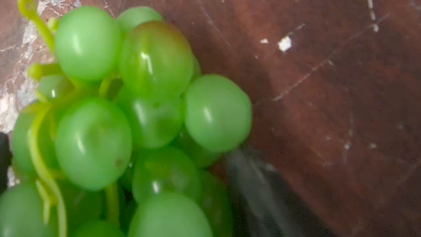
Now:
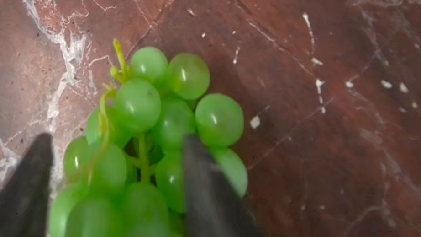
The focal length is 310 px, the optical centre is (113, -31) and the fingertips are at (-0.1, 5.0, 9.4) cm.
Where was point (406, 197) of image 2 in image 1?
out of view
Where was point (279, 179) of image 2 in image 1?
[316, 111]
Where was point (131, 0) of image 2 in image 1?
out of view
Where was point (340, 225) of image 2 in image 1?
[398, 168]
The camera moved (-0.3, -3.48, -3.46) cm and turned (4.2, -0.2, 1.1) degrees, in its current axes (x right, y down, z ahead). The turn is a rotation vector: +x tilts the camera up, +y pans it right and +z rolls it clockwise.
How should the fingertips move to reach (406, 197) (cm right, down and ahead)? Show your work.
Match in image 1: out of view, so can't triangulate
Depth by eye ≈ 12.3 cm
Right of the camera ≈ 11.7 cm
Down from the camera ≈ 8.5 cm
From the fingertips = (right, down, depth) - fingertips = (11.7, 8.5, 12.3) - (-0.1, 5.0, 9.4) = (11.8, 3.5, 2.9) cm
Between the fingers? no
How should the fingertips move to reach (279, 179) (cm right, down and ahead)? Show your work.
Match in image 1: (316, 111)
Lens distortion: small
With the camera's turn undone = (316, 111) rotated by (-4.2, 0.2, -1.1) degrees = (328, 136)
Parallax in x = 328 - 279 = 49 px
Pixels from centre = 328 - 113 = 215 px
Depth = (focal length * move right - pixels from centre * move ahead) / parallax = (310 * (-0.3) - 215 * (-3.46)) / 49 = (-93 - (-743.9)) / 49 = 650.9 / 49 = 13.3 cm
Right of the camera ≈ 7.2 cm
Down from the camera ≈ 8.4 cm
From the fingertips = (right, down, depth) - fingertips = (7.2, 8.4, 13.3) - (-0.1, 5.0, 9.4) = (7.3, 3.4, 3.9) cm
Between the fingers? no
